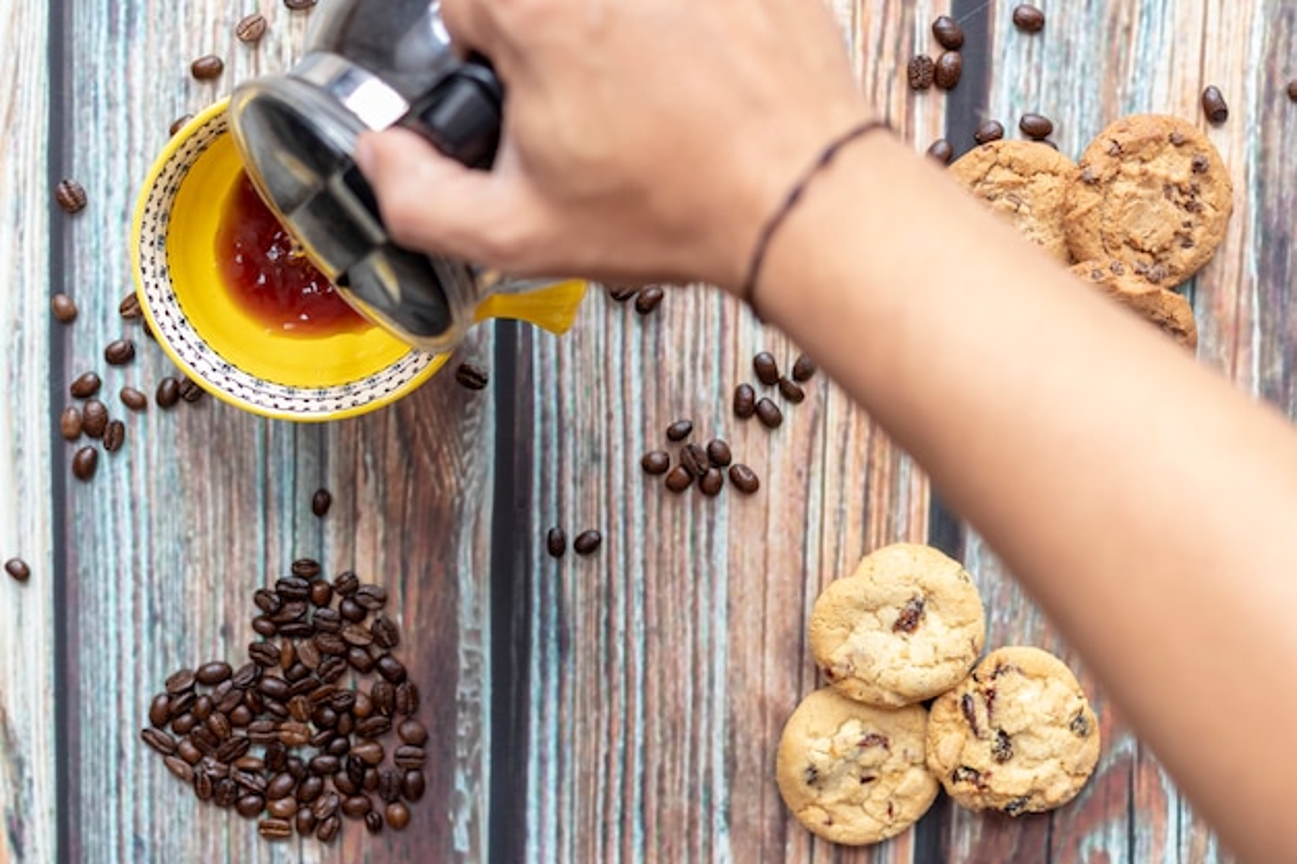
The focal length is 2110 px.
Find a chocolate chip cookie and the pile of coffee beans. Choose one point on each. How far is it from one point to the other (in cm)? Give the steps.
Chocolate chip cookie: at (1150, 197), depth ≈ 74.6 cm
Pile of coffee beans: at (301, 715), depth ≈ 77.3 cm
Gap in the image plane ≈ 35.7 cm
Depth gap = 77.3 − 74.6 = 2.7 cm
Total distance = √(gap in the image plane² + depth gap²) = √(35.7² + 2.7²) = 35.8 cm
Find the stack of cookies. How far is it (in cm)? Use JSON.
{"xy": [910, 742], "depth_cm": 76.2}
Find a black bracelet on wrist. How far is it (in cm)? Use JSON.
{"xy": [794, 202], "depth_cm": 48.3}
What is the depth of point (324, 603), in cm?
76.8
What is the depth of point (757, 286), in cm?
49.2
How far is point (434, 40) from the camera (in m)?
0.545
